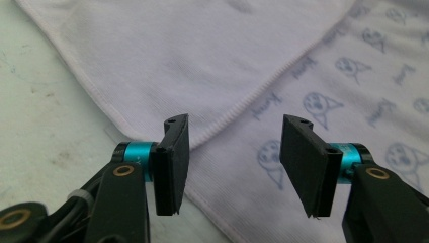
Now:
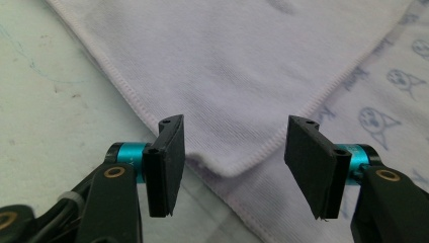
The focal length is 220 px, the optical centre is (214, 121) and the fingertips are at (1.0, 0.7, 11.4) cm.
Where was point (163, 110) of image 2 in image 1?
[122, 102]
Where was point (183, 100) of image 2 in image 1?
[141, 93]
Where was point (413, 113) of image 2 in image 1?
[356, 96]
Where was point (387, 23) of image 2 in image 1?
[337, 15]
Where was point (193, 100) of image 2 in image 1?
[150, 93]
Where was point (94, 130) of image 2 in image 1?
[63, 123]
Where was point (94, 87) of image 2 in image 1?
[65, 87]
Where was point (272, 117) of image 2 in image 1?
[219, 104]
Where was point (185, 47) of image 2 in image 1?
[147, 47]
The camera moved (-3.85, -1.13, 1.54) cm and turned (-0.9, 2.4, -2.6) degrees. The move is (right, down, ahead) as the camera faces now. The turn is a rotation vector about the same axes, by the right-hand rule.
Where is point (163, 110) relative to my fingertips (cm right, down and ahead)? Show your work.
In image 1: (122, 102)
Lens distortion: small
With the camera's turn undone = (122, 102) rotated by (0.9, -2.4, 2.6) degrees = (112, 94)
Shift in x = 112 - 163 = -51 px
Pixels from centre = 112 - 214 = -102 px
Depth = (focal length * move right - pixels from centre * move ahead) / shift = (220 * (-3.85) - (-102) * 1.54) / (-51) = (-847 - (-157.08)) / (-51) = -689.92 / (-51) = 13.5 cm
Right of the camera = (x - centre x) * depth / focal length = (163 - 214) * 13.5 / 220 = -3.1 cm
Down from the camera = (y - centre y) * depth / focal length = (110 - 121) * 13.5 / 220 = -0.7 cm
Offset = (right, down, depth) - fingertips = (-3.1, -0.7, 13.5) - (1.0, 0.7, 11.4) = (-4.1, -1.4, 2.1) cm
Would closing now pinch that exact spot? no
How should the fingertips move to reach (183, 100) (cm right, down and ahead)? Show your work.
In image 1: (141, 93)
Lens distortion: small
With the camera's turn undone = (141, 93) rotated by (0.9, -2.4, 2.6) degrees = (132, 85)
Shift in x = 132 - 183 = -51 px
Pixels from centre = 132 - 214 = -82 px
Depth = (focal length * move right - pixels from centre * move ahead) / shift = (220 * (-3.85) - (-82) * 1.54) / (-51) = (-847 - (-126.28)) / (-51) = -720.72 / (-51) = 14.1 cm
Right of the camera = (x - centre x) * depth / focal length = (183 - 214) * 14.1 / 220 = -2.0 cm
Down from the camera = (y - centre y) * depth / focal length = (100 - 121) * 14.1 / 220 = -1.3 cm
Offset = (right, down, depth) - fingertips = (-2.0, -1.3, 14.1) - (1.0, 0.7, 11.4) = (-3.0, -2.0, 2.7) cm
Would closing now pinch that exact spot? no
